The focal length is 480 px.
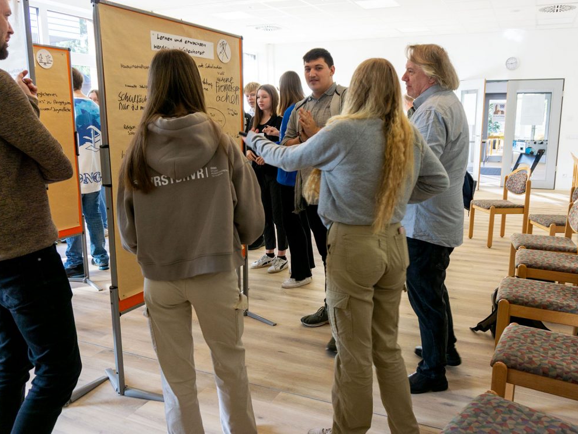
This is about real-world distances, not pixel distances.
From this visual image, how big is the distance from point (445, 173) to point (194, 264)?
979 millimetres

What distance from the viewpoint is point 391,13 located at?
8281 mm

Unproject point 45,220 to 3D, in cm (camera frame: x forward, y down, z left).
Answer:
(149, 1, 74)

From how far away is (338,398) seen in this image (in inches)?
69.8

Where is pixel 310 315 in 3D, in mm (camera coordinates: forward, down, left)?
(3161, 651, -144)

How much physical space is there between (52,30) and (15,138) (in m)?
7.61

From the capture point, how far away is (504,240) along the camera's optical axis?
546 cm

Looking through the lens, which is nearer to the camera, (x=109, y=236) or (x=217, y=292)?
(x=217, y=292)

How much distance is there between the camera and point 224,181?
162 centimetres

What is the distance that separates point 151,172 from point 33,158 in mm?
325

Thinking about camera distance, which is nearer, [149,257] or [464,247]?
[149,257]

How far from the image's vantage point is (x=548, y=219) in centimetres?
446

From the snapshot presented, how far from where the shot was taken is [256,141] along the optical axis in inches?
72.3

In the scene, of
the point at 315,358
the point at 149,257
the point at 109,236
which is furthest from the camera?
the point at 315,358

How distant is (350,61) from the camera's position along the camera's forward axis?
1113cm

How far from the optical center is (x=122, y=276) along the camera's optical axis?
7.58ft

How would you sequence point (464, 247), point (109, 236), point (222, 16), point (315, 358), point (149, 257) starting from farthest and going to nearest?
point (222, 16), point (464, 247), point (315, 358), point (109, 236), point (149, 257)

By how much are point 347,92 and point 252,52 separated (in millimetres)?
10983

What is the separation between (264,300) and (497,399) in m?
2.30

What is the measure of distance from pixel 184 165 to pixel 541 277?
2.34m

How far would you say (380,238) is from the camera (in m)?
1.64

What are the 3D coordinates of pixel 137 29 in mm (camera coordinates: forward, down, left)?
(2201, -846, 682)

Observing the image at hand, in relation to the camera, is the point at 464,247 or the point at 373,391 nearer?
the point at 373,391
